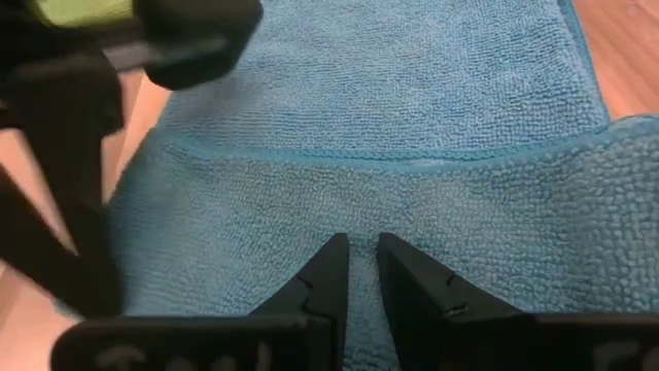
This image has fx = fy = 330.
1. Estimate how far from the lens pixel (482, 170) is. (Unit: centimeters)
About 11.9 centimeters from the camera.
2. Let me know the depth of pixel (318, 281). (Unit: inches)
Roughly 2.8 inches from the viewpoint.
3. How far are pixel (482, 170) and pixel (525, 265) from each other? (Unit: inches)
It comes to 1.4 inches.
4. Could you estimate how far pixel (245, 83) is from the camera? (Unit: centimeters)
The depth is 17.2 centimeters.
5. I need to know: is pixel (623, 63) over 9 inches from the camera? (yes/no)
No
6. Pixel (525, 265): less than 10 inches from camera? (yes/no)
Yes
